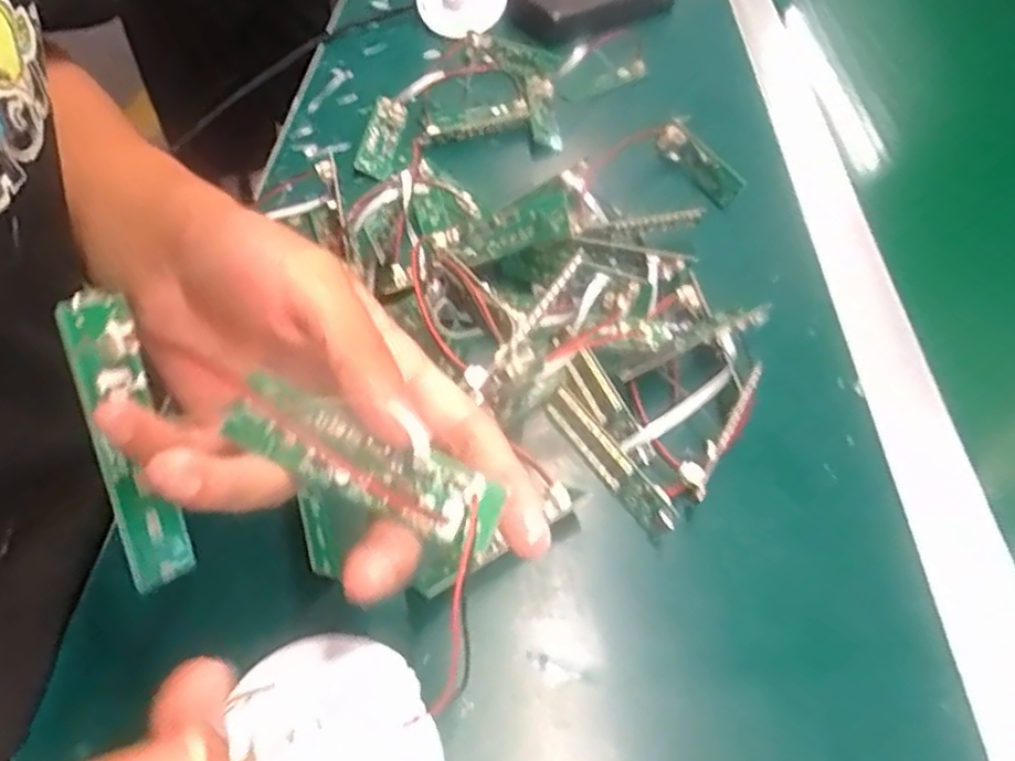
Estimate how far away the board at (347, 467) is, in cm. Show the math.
Edge pixels: (237, 403), (495, 529)
Actual size ≈ 8.1 cm
Size in pixels = √((495 − 237)² + (529 − 403)²) = 287 px
Focal length ≈ 750 px
Depth = focal length × actual size ÷ size in pixels = 750 × 8.1 ÷ 287 = 21.2 cm
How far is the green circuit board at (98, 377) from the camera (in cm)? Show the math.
Edge pixels: (84, 290), (171, 581)
Actual size ≈ 8.5 cm
Size in pixels = √((171 − 84)² + (581 − 290)²) = 304 px
Depth = focal length × actual size ÷ size in pixels = 750 × 8.5 ÷ 304 = 21.0 cm
